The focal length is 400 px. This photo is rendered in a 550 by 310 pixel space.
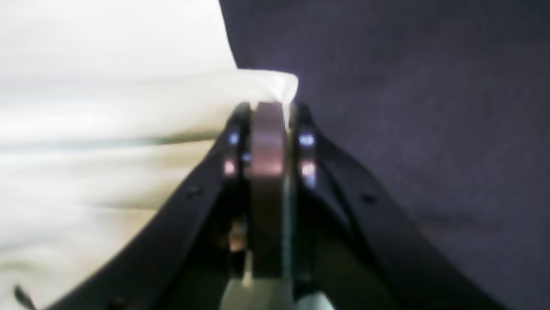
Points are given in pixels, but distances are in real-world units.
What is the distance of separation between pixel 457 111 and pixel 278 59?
0.270ft

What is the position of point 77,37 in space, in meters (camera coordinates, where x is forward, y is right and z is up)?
(0.164, -0.079, 0.047)

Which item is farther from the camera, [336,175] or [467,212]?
[467,212]

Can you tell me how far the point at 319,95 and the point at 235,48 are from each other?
0.139 feet

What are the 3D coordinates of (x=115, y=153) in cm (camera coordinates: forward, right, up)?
(15.5, -6.1, 0.0)

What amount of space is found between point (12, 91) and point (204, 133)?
0.075 metres

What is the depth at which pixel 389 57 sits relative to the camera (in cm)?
17.9

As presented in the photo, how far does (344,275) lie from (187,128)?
94 mm

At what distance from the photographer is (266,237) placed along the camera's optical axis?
0.314 ft

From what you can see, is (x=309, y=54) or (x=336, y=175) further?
(x=309, y=54)

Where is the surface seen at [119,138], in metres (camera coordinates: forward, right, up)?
(0.154, -0.059, 0.006)

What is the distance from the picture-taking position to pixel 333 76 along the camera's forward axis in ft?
0.588

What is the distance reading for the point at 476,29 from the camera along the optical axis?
18.0 cm

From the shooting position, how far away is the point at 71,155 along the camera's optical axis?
0.155m

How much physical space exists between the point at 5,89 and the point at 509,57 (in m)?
0.210

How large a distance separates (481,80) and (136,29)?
0.150 metres

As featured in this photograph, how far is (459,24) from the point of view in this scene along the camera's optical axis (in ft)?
0.589

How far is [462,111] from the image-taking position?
0.585ft

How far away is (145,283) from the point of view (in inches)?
2.44

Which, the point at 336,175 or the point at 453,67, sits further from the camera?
the point at 453,67

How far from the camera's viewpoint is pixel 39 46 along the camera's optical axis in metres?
0.162
